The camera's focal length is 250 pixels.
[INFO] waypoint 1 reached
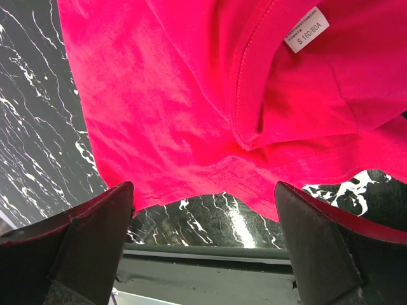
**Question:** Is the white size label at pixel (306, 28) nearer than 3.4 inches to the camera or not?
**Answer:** no

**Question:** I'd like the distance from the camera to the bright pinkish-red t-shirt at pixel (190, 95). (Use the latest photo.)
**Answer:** roughly 8 inches

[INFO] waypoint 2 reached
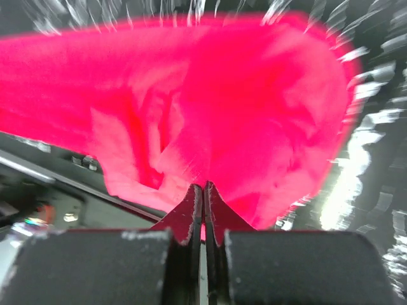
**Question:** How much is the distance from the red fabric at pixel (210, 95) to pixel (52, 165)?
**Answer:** roughly 12 inches

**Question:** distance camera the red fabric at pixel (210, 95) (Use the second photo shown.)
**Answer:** roughly 13 inches

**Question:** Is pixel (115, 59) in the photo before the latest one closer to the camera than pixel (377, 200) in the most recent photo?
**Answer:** yes

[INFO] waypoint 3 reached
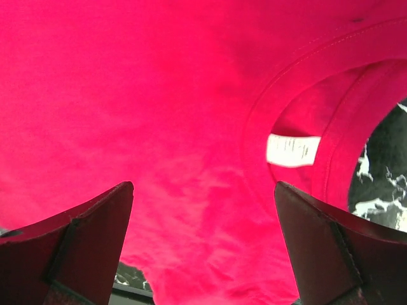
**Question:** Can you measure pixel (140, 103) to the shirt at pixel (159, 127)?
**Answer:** roughly 1 inch

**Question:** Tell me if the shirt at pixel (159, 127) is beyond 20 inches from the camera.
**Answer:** no

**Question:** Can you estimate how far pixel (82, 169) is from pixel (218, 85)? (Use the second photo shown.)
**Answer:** roughly 10 inches

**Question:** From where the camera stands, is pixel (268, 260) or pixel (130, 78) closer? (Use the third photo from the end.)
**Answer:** pixel (130, 78)

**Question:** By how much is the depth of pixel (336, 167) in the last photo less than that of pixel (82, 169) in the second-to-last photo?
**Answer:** 9 inches

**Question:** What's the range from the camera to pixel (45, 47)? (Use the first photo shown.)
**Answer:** roughly 11 inches

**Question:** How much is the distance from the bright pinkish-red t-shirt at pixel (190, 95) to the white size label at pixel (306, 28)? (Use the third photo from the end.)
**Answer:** roughly 4 inches

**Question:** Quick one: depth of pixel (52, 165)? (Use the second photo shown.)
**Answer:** roughly 16 inches

